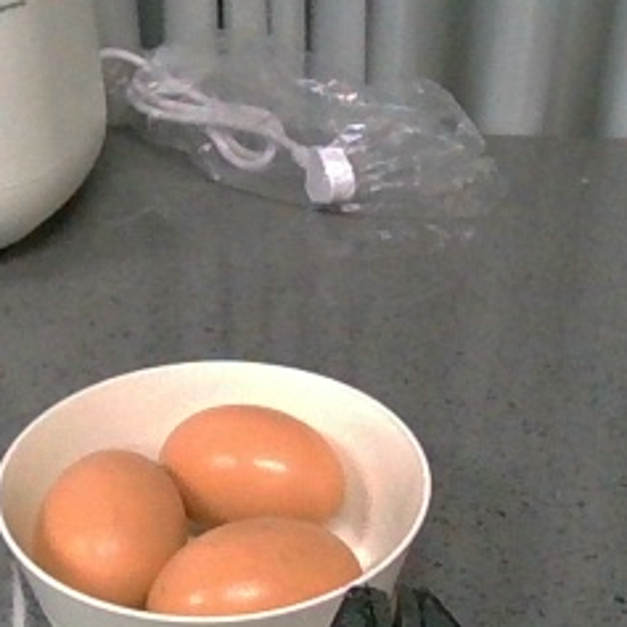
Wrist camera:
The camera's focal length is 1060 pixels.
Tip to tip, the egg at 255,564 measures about 50 mm.
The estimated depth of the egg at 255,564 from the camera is 261 mm.
